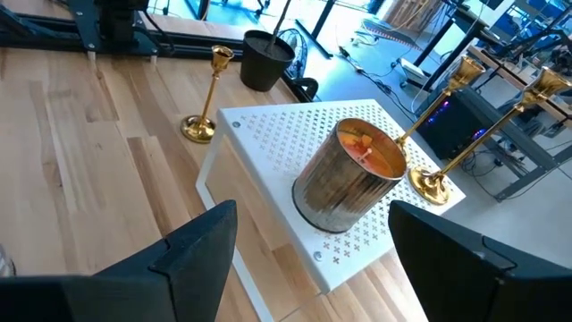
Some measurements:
(1) Please verify whether the lens is less than 1 in from the spot at pixel (206,249).
Solution: no
(2) If I'm looking through this camera, how far away is the spot at pixel (540,120), in inches?
Solution: 117.1 in
(3) Ranking the spot at pixel (455,36) and the spot at pixel (206,23) by distance from the camera, which comes out farther?
Solution: the spot at pixel (455,36)
(4) Give the depth of the spot at pixel (71,158) relative to the camera. (Unit: inches)
Solution: 15.3 in
